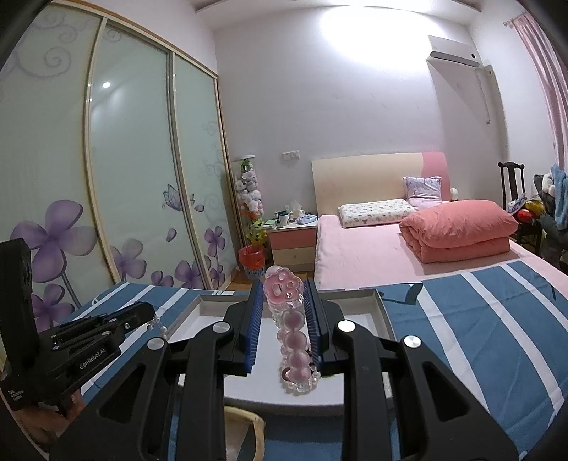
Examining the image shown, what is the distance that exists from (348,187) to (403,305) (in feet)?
6.218

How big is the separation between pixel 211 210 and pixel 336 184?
1.223m

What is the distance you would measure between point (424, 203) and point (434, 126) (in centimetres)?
93.7

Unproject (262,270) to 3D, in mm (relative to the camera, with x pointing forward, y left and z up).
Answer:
(2101, 206, -390)

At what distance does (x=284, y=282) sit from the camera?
0.121 meters

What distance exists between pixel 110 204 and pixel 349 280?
4.268 ft

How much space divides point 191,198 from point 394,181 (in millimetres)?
1878

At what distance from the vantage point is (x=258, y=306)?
10.0 centimetres

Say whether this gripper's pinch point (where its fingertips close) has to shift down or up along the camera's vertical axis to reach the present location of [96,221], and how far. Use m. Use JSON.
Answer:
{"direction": "up", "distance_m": 0.079}

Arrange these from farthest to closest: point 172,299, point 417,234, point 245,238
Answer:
point 245,238 → point 417,234 → point 172,299

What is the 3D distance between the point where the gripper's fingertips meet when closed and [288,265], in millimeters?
2010

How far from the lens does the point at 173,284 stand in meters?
1.342

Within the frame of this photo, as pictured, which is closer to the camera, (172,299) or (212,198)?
(172,299)

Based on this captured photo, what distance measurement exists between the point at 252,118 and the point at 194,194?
3.574 ft

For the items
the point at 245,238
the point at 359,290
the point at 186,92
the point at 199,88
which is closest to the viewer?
the point at 359,290

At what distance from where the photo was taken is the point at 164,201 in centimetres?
134.7

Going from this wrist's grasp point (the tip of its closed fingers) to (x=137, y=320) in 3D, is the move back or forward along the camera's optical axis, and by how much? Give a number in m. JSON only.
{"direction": "forward", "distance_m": 0.019}

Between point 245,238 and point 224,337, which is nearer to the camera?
point 224,337

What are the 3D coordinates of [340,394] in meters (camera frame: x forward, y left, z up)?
(0.189, -0.064, -0.184)

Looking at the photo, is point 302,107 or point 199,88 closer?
point 199,88

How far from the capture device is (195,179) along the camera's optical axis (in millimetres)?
1686

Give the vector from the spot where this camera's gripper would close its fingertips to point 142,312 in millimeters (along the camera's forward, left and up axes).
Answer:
(30, 130, -39)

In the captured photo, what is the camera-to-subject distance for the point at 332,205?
2.151 metres

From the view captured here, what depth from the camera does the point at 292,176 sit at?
2225 mm

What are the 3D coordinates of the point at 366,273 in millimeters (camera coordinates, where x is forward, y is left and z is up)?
(1045, -422, -220)

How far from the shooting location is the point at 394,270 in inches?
39.89

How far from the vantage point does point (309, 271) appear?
81.97 inches
